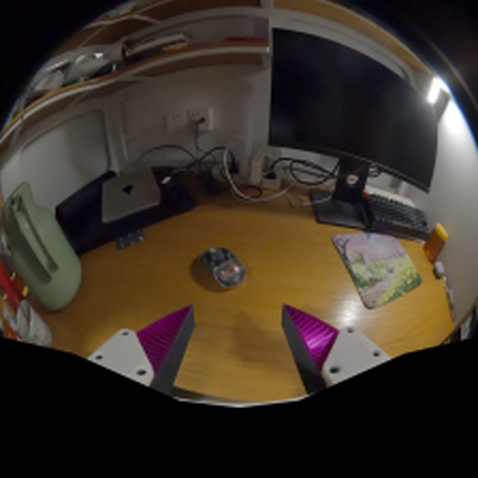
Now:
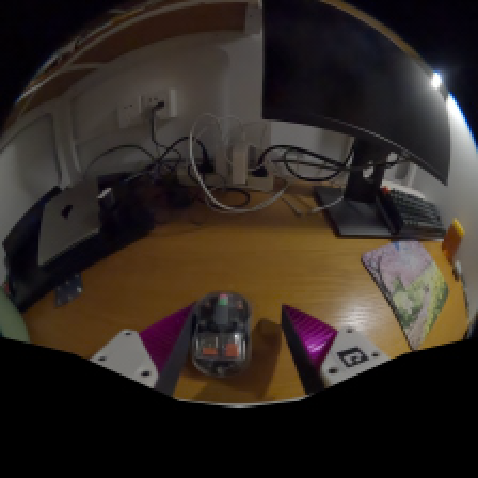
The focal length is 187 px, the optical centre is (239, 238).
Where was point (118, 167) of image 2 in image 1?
[164, 161]
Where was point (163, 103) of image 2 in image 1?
[204, 119]
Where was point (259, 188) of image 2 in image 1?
[269, 187]
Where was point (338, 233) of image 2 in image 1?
[318, 220]
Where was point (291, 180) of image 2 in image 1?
[293, 183]
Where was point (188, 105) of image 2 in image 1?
[222, 122]
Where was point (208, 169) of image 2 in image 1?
[234, 171]
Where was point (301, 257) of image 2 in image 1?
[288, 230]
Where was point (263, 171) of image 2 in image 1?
[273, 175]
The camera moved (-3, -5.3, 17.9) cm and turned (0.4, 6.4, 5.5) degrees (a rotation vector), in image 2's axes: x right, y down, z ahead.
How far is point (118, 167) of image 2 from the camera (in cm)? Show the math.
Same point in image 1: (164, 161)
Lens distortion: too large to triangulate
Depth ≈ 47.6 cm
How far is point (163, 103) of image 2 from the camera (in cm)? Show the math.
Same point in image 1: (204, 119)
Lens distortion: too large to triangulate
Depth ≈ 33.8 cm
